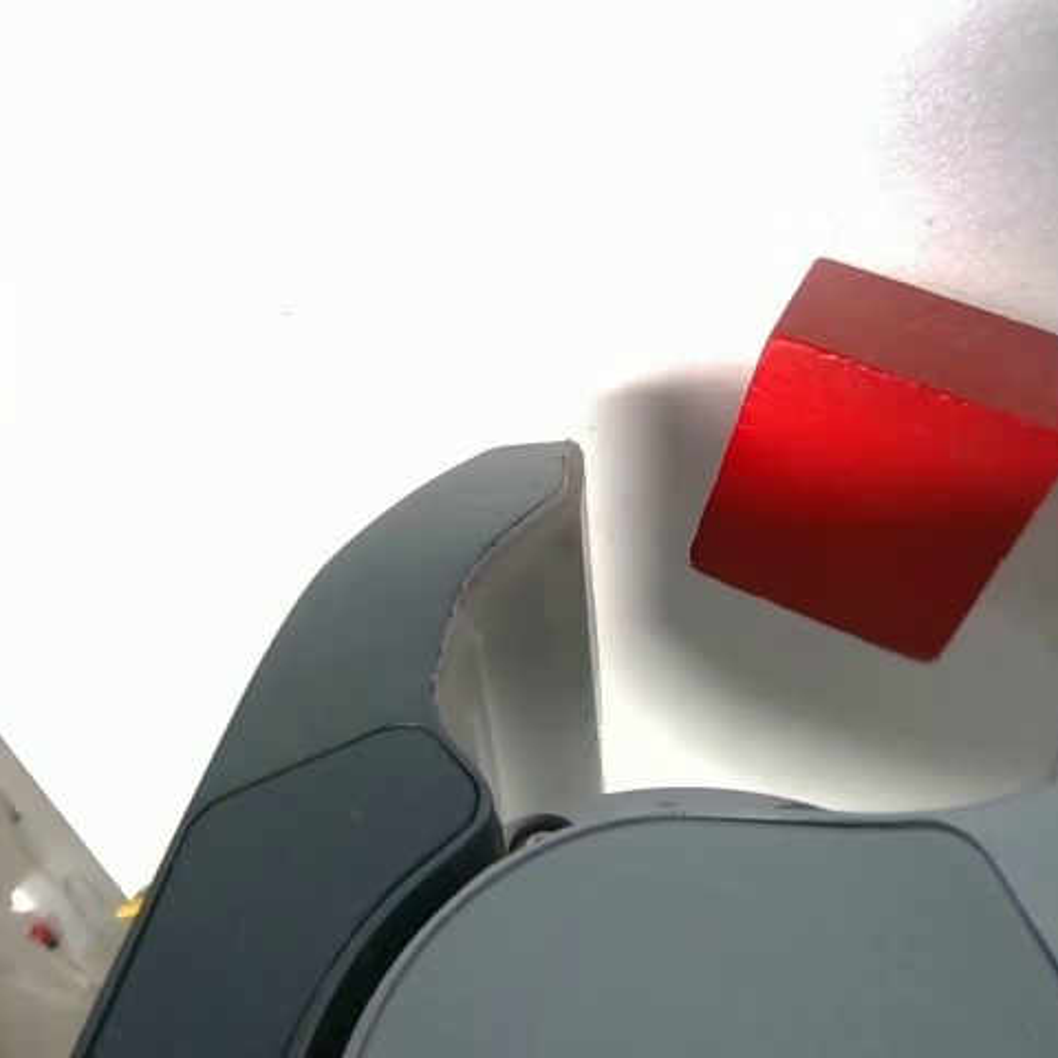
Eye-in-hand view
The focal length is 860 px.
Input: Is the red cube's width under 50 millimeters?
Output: Yep
